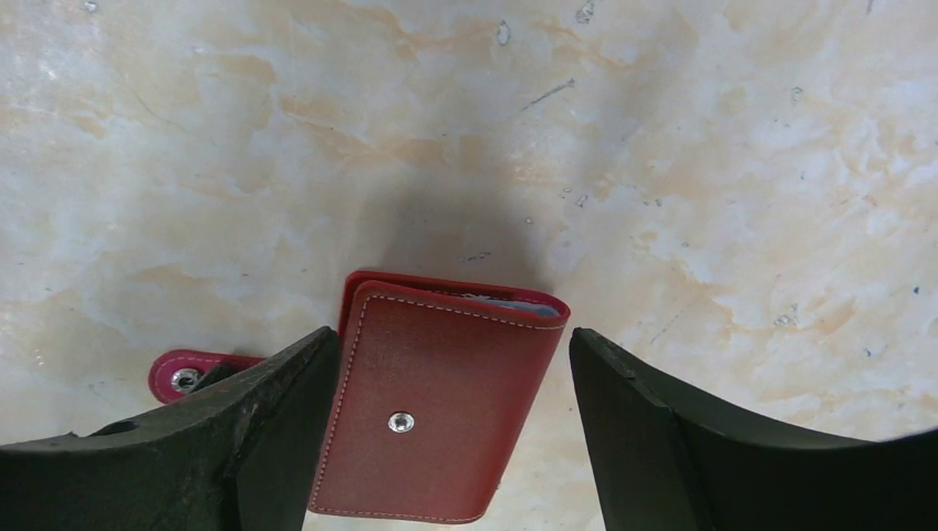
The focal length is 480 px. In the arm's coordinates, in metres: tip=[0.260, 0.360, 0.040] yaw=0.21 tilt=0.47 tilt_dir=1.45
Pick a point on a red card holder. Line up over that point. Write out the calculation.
Red card holder: at (447, 354)
Where the gripper would land: (456, 334)
Gap right in the picture ≈ -0.003 m
Gap up in the picture ≈ -0.006 m
Picture right, in the arm's axes = (cos(yaw), sin(yaw)) = (cos(0.21), sin(0.21)) = (0.978, 0.208)
Picture up, in the arm's axes = (-sin(yaw), cos(yaw)) = (-0.208, 0.978)
Move = gap right × picture right + gap up × picture up = -0.003 × (0.978, 0.208) + (-0.006) × (-0.208, 0.978) = (-0.002, -0.006) m
Goal = tip + move = (0.260, 0.360) + (-0.002, -0.006) = (0.258, 0.354) m
Length of the move = √((-0.002)² + (-0.006)²) = 0.006 m
Lined up already (within 0.02 m)? 0.006 < 0.02, so yes
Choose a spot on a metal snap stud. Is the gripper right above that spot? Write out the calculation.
Metal snap stud: at (402, 419)
Where the gripper would land: (456, 334)
Gap right in the picture ≈ -0.018 m
Gap up in the picture ≈ -0.033 m
Picture right, in the arm's axes = (cos(yaw), sin(yaw)) = (cos(0.21), sin(0.21)) = (0.978, 0.208)
Picture up, in the arm's axes = (-sin(yaw), cos(yaw)) = (-0.208, 0.978)
Move = gap right × picture right + gap up × picture up = -0.018 × (0.978, 0.208) + (-0.033) × (-0.208, 0.978) = (-0.011, -0.036) m
Goal = tip + move = (0.260, 0.360) + (-0.011, -0.036) = (0.249, 0.324) m
Length of the move = √((-0.011)² + (-0.036)²) = 0.038 m
Lined up (within 0.02 m)? 0.038 ≥ 0.02, so no
